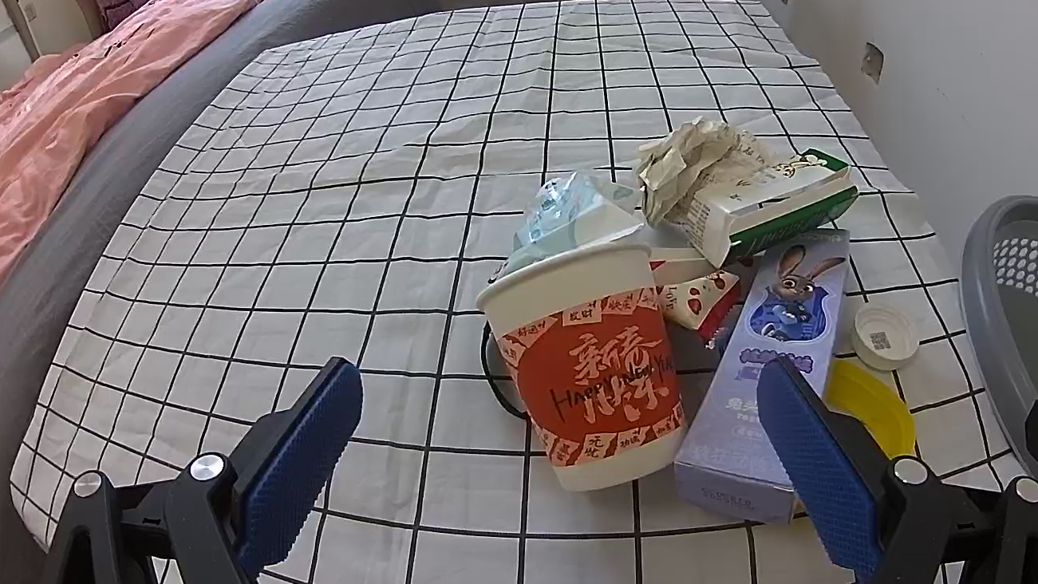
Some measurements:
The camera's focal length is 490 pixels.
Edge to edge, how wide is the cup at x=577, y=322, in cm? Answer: 5.5 centimetres.
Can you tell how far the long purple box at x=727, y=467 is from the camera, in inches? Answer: 5.5 inches.
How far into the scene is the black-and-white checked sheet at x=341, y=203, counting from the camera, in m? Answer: 0.334 metres.
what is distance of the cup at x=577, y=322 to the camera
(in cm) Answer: 16.0 centimetres.
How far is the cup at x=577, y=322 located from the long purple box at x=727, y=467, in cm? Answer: 7.0 centimetres.
